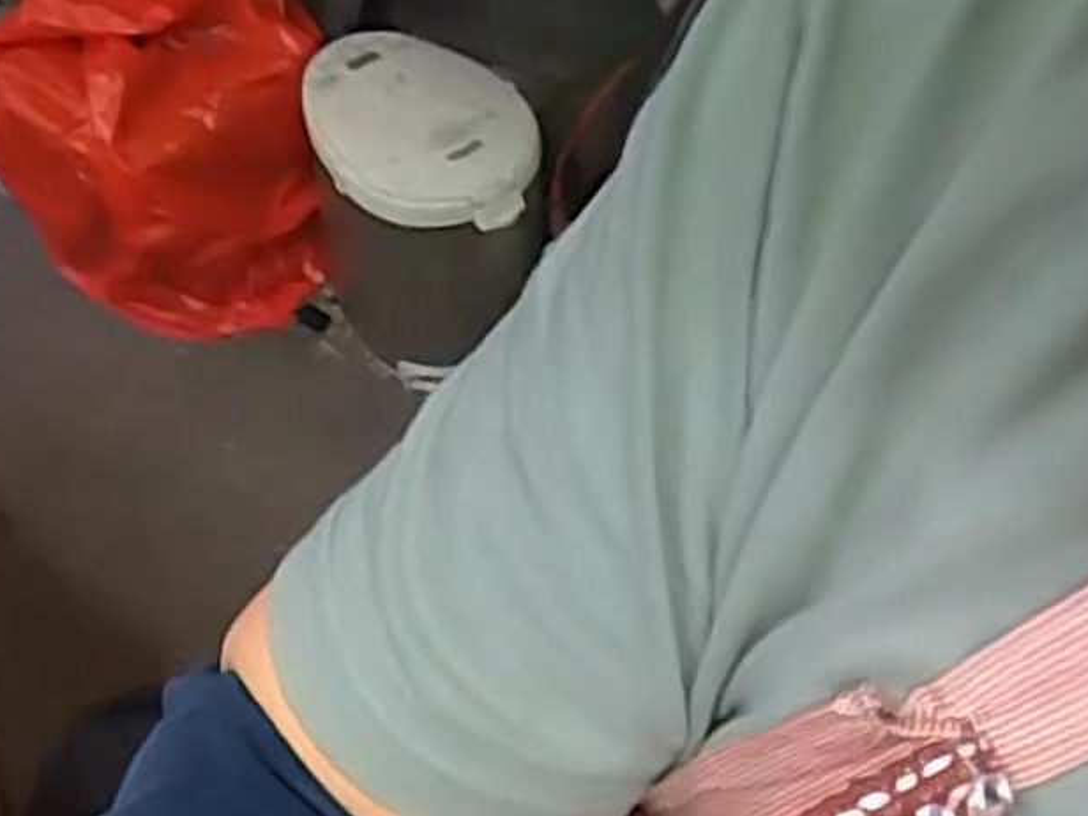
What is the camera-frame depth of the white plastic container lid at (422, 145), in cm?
131.0
